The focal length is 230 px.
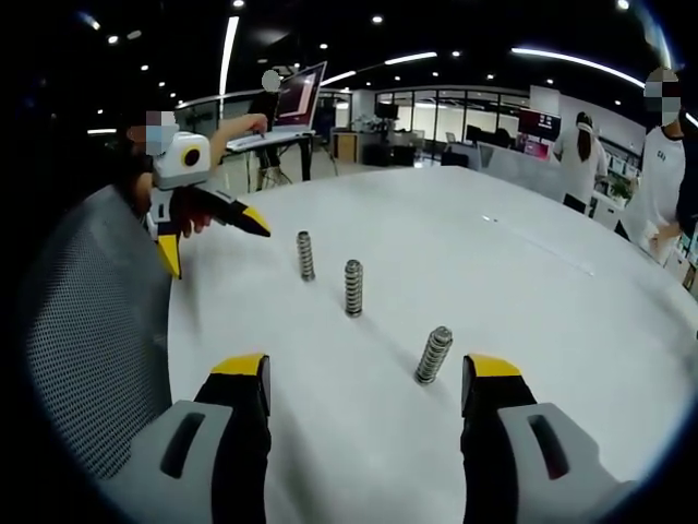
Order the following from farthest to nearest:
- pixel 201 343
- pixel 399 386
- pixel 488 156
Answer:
1. pixel 488 156
2. pixel 201 343
3. pixel 399 386

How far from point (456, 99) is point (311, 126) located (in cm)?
551.9

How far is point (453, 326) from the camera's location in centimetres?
20.5

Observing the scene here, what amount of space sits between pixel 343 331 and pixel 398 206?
35.5 cm

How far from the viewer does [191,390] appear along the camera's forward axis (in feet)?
0.43

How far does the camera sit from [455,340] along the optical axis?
19.0 cm

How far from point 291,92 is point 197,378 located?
0.91 metres

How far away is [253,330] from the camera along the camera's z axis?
19.9 centimetres

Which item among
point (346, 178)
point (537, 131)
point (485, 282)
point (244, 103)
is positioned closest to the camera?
point (485, 282)

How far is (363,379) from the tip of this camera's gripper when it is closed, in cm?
4.7

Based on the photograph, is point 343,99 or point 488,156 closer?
point 488,156

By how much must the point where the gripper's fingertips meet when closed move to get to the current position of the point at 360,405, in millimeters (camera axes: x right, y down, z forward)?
(-2, 43, 16)

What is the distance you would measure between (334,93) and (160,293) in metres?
6.69

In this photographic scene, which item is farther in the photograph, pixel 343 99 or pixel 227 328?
pixel 343 99

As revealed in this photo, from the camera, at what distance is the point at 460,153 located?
3.68 meters

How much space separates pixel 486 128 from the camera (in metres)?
3.92

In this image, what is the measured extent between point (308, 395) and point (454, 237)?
331 mm

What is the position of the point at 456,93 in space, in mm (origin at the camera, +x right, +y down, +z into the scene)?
(2345, -3946, 4105)

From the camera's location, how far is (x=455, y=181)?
0.75 meters

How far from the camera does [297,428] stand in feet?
0.41

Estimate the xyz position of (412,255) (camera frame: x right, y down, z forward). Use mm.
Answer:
(76, -4, 316)

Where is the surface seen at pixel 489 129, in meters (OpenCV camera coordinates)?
(2.871, -2.836, 3.890)

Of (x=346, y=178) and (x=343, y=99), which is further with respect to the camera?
(x=343, y=99)

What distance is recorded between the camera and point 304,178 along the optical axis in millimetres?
929

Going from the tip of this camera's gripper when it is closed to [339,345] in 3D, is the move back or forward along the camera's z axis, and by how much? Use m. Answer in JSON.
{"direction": "forward", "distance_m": 0.064}

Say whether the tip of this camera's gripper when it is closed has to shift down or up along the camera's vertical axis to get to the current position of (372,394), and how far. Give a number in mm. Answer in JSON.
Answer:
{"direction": "down", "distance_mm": 38}

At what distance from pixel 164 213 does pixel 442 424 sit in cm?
31.4
